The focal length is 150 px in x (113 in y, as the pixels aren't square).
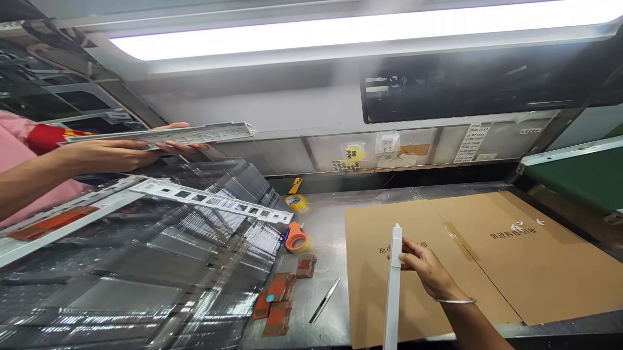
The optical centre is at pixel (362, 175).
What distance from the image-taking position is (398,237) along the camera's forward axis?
30.7 centimetres

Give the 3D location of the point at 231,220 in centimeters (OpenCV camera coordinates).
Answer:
(-38.4, 17.6, 45.4)

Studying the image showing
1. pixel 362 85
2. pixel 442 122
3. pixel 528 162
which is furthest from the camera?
pixel 528 162

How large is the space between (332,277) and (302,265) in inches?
4.76

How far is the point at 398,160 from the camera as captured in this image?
0.758m

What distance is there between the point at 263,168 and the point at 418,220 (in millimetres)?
819

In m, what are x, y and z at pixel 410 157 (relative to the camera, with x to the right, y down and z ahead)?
(0.237, -0.110, 0.749)

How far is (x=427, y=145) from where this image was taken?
0.725 m

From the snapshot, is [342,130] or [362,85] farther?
[342,130]

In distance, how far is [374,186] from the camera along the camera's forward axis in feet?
5.096

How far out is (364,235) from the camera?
2.208 feet

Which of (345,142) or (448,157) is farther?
(448,157)

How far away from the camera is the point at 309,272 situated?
54.3 centimetres

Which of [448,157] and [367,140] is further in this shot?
[448,157]

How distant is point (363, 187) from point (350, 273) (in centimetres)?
110.3

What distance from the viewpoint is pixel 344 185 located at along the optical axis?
1.829m

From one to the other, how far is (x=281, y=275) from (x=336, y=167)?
22.67 inches

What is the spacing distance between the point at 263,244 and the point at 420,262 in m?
0.568

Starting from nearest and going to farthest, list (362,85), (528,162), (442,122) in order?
(362,85) < (442,122) < (528,162)

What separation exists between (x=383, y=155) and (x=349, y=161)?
6.61 inches

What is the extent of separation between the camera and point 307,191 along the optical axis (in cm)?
196.5

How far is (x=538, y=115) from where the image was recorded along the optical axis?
61.2cm

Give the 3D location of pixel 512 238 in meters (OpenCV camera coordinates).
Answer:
(0.613, 0.345, 0.631)
